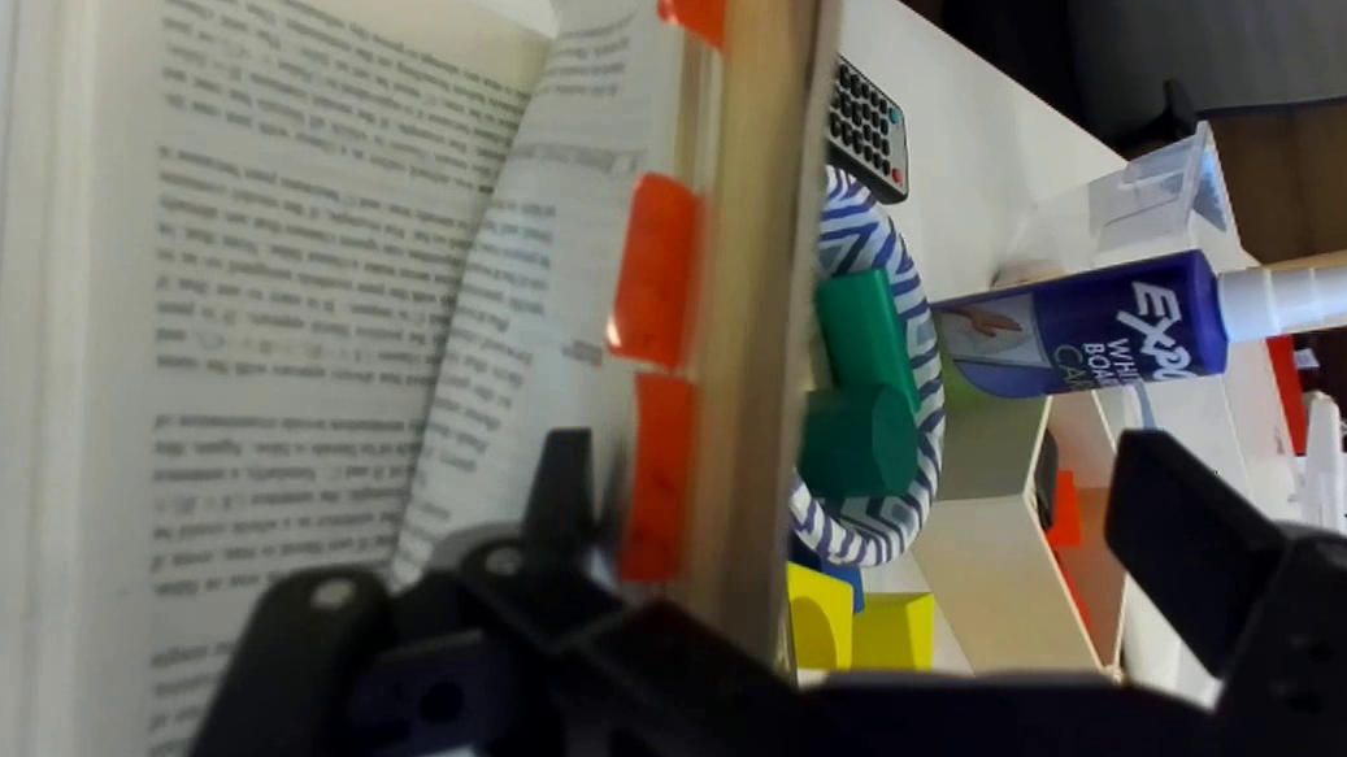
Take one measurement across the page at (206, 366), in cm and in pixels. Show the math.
Real span ~ 9.1 cm
Endpoints: (2, 332), (428, 404)
Span in the image = sqrt((428 - 2)**2 + (404 - 332)**2) = 432 px
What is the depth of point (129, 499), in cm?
18.3
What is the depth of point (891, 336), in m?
0.386
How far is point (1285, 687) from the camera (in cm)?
8.6
